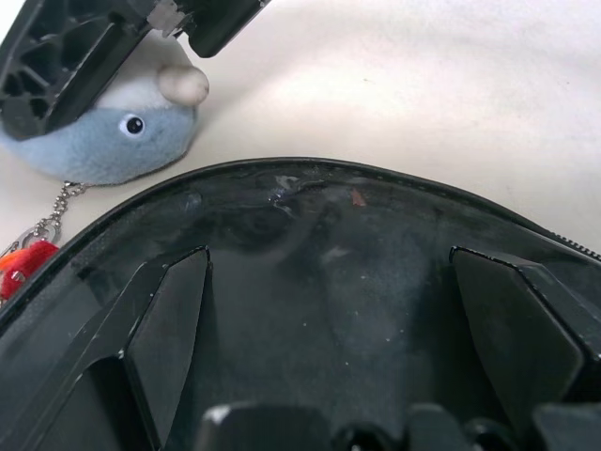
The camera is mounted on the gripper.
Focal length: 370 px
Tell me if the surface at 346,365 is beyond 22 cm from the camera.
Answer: No
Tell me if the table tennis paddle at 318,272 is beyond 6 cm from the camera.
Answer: Yes
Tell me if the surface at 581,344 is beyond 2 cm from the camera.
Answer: Yes
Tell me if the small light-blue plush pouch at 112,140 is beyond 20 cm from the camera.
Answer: No
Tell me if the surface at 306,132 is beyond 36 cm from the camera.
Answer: No
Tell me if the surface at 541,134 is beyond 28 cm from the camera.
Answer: No
